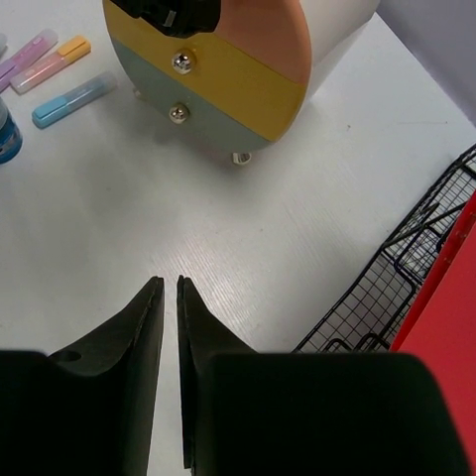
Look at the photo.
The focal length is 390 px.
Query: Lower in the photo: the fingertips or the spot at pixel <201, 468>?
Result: The spot at pixel <201, 468> is lower in the photo.
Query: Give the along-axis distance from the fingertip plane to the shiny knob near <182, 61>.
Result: 275 millimetres in the pointing direction.
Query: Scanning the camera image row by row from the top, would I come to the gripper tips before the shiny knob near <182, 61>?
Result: No.
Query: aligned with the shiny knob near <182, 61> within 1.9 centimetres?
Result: no
